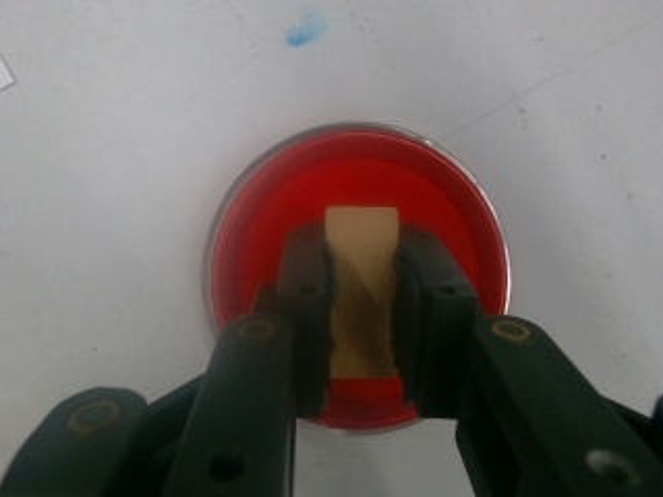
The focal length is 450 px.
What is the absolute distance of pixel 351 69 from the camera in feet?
0.427

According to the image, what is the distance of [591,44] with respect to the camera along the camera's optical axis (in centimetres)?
13.9

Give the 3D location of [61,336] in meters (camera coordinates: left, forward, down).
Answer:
(0.074, 0.120, 0.024)

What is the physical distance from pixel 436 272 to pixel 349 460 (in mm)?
75

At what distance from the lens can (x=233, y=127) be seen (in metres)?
0.126

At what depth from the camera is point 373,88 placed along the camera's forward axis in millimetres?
131

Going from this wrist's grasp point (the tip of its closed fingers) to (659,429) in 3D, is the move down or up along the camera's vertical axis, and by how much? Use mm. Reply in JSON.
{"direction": "down", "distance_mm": 17}

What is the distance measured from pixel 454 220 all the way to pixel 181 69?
8.6cm

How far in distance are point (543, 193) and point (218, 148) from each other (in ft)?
0.318

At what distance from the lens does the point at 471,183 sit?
0.119m

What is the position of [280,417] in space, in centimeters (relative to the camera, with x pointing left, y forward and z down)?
(0.6, 5.5, 2.1)

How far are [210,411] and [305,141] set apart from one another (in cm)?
7.6

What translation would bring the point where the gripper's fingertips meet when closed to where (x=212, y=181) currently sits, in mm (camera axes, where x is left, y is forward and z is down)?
(39, 13, -25)

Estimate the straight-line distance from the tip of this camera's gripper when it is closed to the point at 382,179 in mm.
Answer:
27

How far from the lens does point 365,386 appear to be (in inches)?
4.10

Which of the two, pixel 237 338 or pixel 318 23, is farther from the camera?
pixel 318 23

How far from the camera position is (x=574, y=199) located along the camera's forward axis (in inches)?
5.43

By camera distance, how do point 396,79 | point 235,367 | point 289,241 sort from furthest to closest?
point 396,79 > point 289,241 > point 235,367

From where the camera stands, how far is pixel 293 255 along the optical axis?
8.9 centimetres

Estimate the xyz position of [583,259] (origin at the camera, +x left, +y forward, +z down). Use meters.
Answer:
(-0.076, 0.138, 0.003)

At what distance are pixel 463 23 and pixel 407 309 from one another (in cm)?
9.6

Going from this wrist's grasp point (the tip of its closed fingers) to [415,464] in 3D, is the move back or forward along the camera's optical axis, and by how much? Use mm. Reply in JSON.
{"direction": "forward", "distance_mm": 19}

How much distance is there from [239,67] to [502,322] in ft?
0.322

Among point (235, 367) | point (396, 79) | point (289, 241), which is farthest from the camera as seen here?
point (396, 79)

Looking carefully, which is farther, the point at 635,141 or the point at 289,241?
the point at 635,141

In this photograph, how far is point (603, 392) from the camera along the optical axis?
0.138 meters

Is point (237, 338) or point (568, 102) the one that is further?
point (568, 102)
